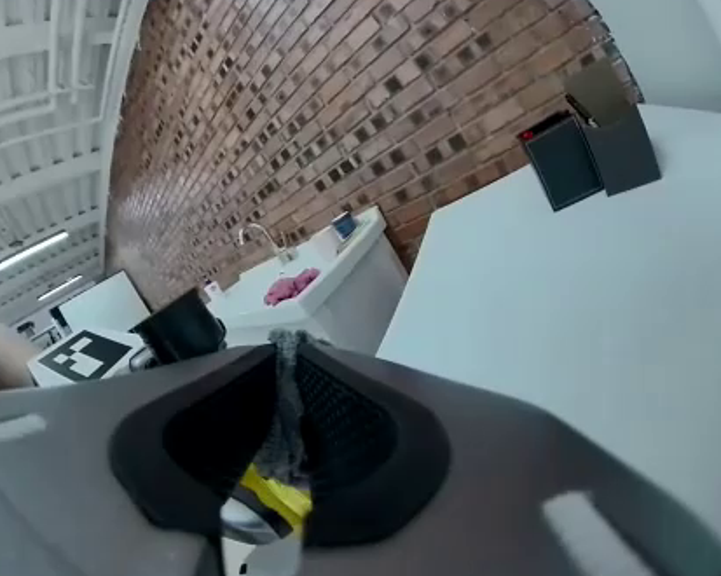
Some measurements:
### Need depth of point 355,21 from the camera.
The camera's distance to point 355,21 comes out to 515 millimetres.

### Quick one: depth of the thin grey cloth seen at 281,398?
In this image, the depth of the thin grey cloth seen at 281,398 is roughly 112 millimetres.

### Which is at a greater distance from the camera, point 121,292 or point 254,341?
Ranking point 121,292 and point 254,341 by depth, the farther comes out as point 121,292.

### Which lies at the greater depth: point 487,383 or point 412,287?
Of point 487,383 and point 412,287, the camera is farther from point 412,287.

